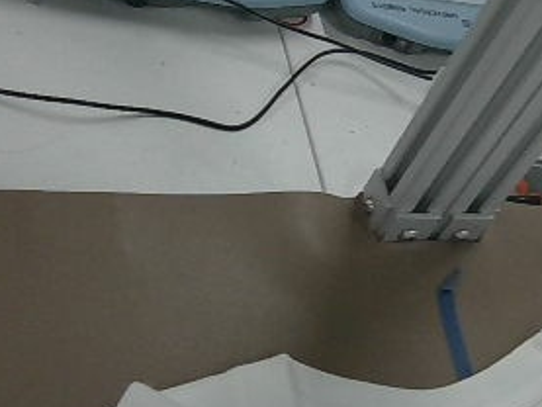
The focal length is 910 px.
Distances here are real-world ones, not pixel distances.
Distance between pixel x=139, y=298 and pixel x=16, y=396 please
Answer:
Roughly 7 centimeters
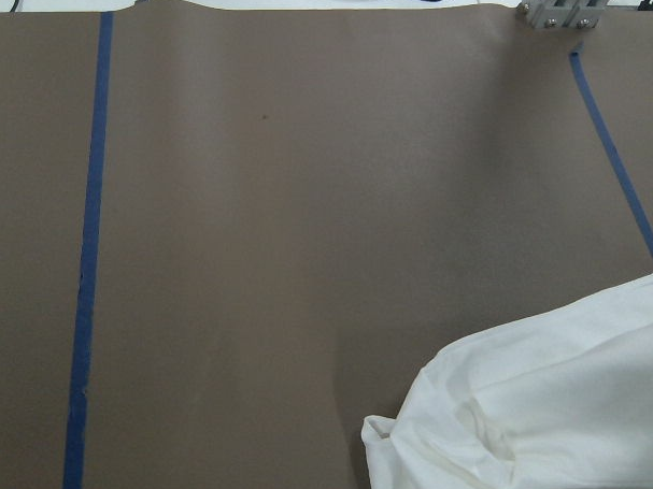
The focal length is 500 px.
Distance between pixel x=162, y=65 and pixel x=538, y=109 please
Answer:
Roughly 31 centimeters
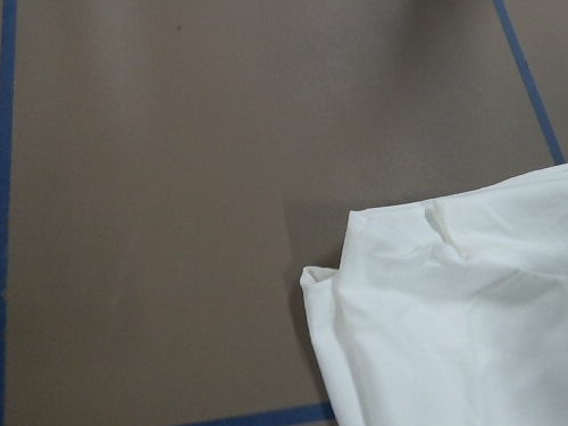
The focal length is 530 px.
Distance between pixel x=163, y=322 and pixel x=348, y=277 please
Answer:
Roughly 12 centimeters
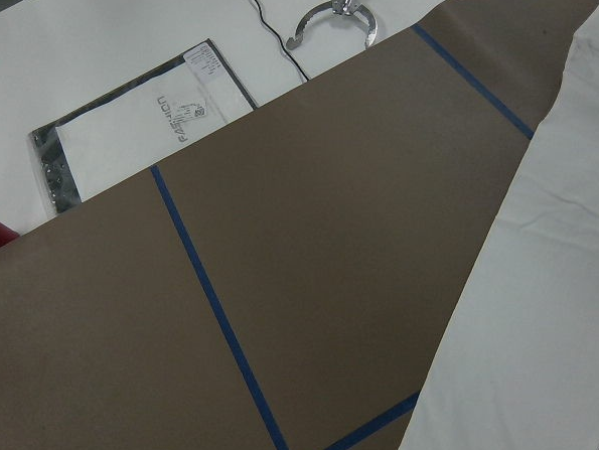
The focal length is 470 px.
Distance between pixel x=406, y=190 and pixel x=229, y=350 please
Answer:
Roughly 26 centimeters
